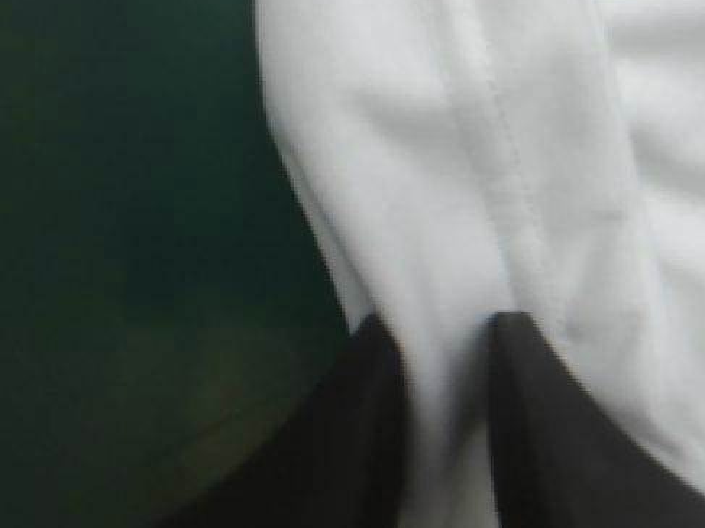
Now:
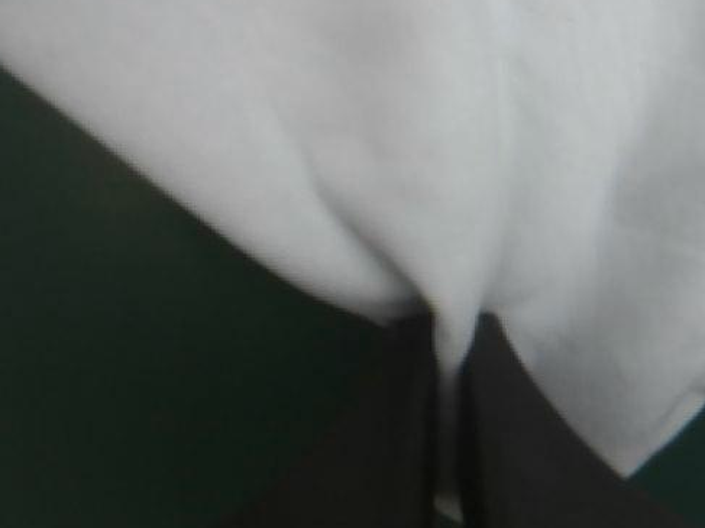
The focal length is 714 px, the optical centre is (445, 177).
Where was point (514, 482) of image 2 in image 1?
on the gripper
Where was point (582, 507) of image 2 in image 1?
on the gripper
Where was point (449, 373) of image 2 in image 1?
on the gripper
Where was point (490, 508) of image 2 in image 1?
on the gripper
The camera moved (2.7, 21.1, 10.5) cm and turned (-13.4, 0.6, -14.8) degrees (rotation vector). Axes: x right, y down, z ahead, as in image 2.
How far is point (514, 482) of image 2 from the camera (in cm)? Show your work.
Match in image 1: it moves with the camera, so can't triangulate
Estimated depth ≈ 7.1 cm
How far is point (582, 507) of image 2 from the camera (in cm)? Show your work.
Match in image 1: it moves with the camera, so can't triangulate
Estimated depth ≈ 6.6 cm
